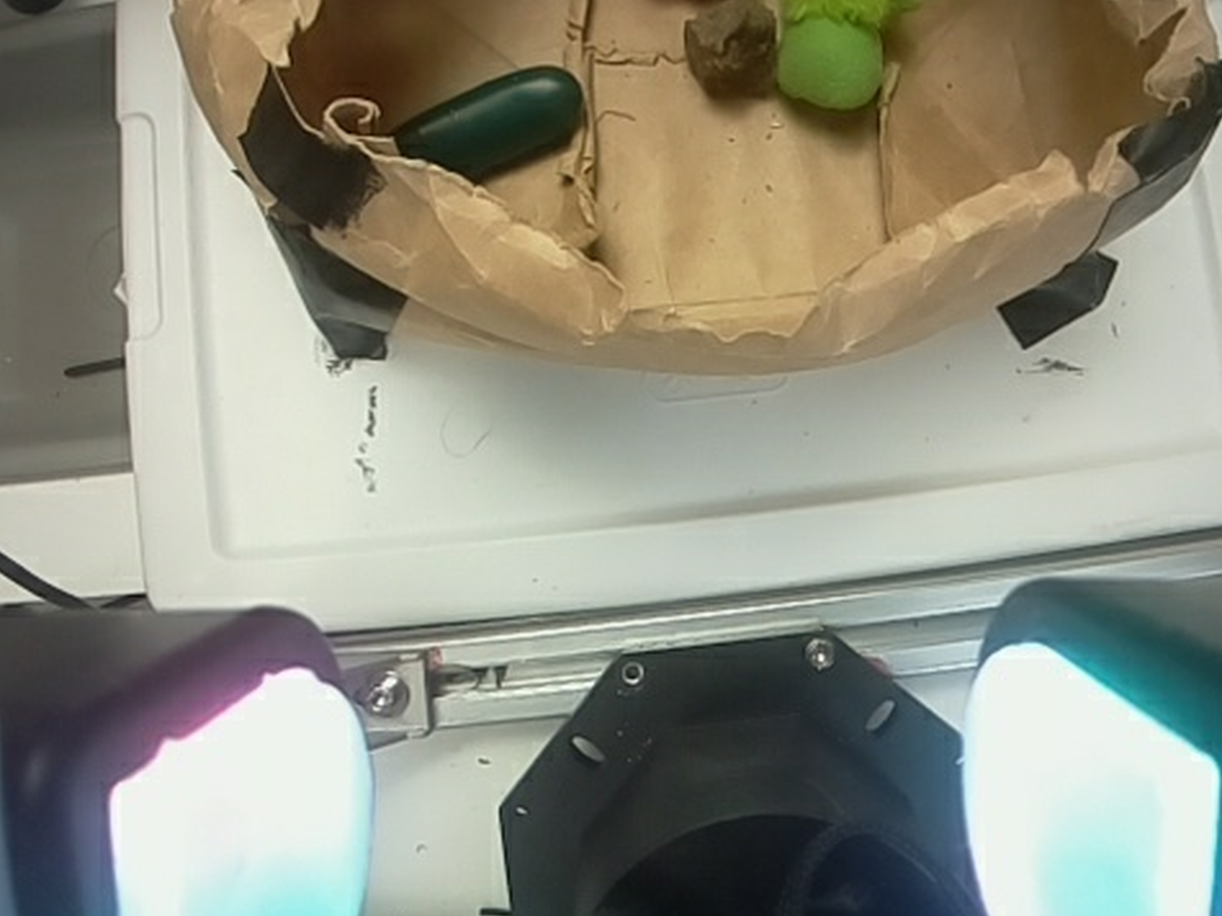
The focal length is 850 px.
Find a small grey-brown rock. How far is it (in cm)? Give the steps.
Location: (731, 39)
Opposite edges: (685, 45), (775, 45)
Size in pixels = 775 - 685 = 90 px
Physical size ≈ 3.0 cm
Depth = focal length × physical size / size in pixels = 850 × 3.0 / 90 = 28.3 cm
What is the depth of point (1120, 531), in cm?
28.8
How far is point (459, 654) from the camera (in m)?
0.286
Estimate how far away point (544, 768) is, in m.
0.268
